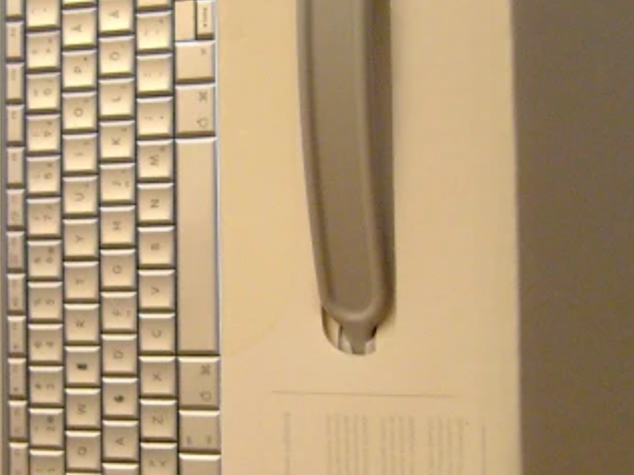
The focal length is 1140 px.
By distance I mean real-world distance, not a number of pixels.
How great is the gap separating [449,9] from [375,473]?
6.0 inches

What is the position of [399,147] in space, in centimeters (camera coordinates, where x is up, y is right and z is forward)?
(3, 3, 38)

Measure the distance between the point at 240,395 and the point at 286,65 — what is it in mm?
115

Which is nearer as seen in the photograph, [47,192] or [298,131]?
[298,131]

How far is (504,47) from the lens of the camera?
0.36 m

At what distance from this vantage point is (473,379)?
36 cm

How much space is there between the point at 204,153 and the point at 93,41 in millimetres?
98

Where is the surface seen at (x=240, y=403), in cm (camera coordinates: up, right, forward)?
(-6, -3, 39)

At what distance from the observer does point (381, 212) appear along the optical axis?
38 centimetres

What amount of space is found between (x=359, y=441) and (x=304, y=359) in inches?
1.3

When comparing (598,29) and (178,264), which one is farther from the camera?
(178,264)

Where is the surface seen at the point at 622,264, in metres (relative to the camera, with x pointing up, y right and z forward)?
(-0.01, 0.10, 0.41)

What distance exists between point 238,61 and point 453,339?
120 millimetres

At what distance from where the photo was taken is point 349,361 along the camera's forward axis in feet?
1.26

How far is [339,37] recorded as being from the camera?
0.37 m

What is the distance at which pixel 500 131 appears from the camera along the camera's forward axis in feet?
1.17

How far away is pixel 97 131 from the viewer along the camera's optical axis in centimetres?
65

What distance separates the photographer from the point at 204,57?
24.7 inches

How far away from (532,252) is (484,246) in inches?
0.6

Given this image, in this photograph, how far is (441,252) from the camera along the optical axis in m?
0.37
